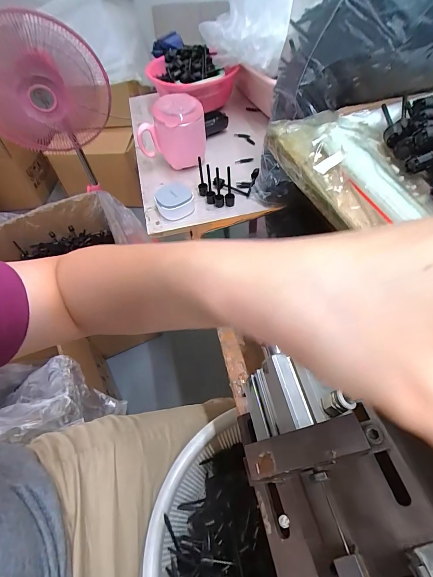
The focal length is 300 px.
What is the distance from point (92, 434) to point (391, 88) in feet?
1.837

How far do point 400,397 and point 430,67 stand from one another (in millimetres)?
388

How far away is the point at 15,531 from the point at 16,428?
310 millimetres

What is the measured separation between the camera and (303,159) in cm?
27.2

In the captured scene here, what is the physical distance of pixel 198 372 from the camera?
42.29 inches

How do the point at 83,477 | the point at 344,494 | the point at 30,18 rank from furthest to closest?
the point at 30,18 > the point at 83,477 > the point at 344,494

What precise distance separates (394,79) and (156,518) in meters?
0.577

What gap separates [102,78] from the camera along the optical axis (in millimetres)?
840

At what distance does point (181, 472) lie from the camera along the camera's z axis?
1.384ft

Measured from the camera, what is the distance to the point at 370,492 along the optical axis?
0.685ft

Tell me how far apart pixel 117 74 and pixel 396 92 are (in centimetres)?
134.4

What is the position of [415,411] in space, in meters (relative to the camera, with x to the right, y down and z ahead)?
(0.055, 0.034, 0.085)

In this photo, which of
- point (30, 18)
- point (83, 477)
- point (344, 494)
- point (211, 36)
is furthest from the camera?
point (30, 18)

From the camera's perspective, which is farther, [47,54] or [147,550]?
[47,54]

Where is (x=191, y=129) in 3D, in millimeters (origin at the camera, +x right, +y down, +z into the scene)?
(-39, -247, 474)

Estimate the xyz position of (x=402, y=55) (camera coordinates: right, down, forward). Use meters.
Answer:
(0.180, -0.225, 0.294)

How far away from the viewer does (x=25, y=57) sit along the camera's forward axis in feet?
2.442

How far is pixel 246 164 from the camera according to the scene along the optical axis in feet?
1.781

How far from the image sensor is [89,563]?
33.1cm

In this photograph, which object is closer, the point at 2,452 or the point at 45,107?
the point at 2,452

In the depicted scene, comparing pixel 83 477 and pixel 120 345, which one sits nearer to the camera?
pixel 83 477

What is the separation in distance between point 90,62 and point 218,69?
0.426 meters

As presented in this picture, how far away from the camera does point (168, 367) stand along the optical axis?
1099mm
